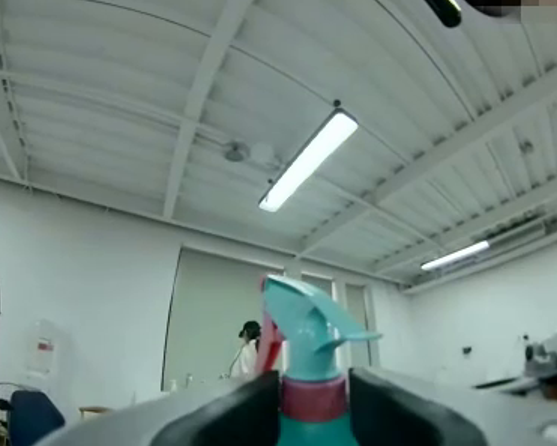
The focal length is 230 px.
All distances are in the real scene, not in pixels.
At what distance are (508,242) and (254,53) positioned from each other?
180.94 inches

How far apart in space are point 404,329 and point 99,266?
5.29 metres

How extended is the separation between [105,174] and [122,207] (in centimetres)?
40.9

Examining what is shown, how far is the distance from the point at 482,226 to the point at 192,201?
387.0 centimetres

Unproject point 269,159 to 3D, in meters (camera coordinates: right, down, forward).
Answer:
(-0.072, -0.482, 1.741)

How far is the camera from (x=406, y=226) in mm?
2611

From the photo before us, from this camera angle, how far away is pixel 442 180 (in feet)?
7.04

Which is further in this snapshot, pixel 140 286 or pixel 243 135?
pixel 140 286

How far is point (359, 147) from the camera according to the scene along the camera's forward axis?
196.2cm

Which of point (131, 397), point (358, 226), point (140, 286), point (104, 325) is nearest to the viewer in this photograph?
point (131, 397)

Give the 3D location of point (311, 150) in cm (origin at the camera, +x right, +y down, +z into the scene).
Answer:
(22.6, -51.6, 159.5)

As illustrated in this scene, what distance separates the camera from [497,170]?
73.58 inches

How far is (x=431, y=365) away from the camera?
3523 millimetres

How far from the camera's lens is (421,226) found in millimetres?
2887

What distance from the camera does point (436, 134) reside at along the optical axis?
5.653 ft

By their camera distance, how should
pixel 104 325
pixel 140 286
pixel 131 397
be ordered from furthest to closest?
pixel 140 286, pixel 104 325, pixel 131 397

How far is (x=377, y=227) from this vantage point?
2985mm

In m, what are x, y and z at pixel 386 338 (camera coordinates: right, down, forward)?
(2.013, 2.146, 3.601)

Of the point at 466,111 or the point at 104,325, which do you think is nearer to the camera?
the point at 466,111

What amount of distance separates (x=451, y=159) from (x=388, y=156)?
22.81 inches

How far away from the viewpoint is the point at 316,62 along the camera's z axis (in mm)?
1383

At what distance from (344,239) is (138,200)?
2.78m

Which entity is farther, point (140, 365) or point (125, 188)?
point (125, 188)
